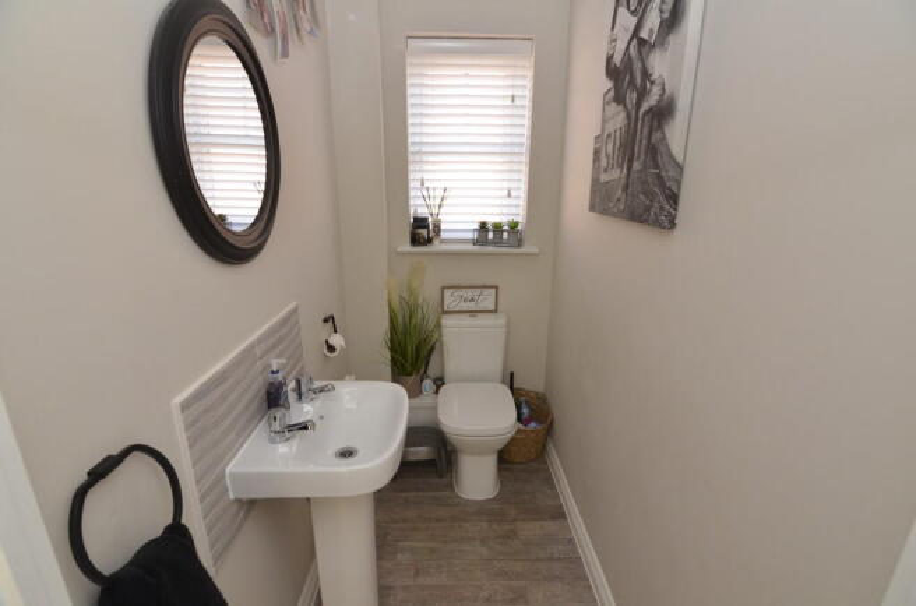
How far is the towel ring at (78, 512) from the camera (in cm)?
61.4
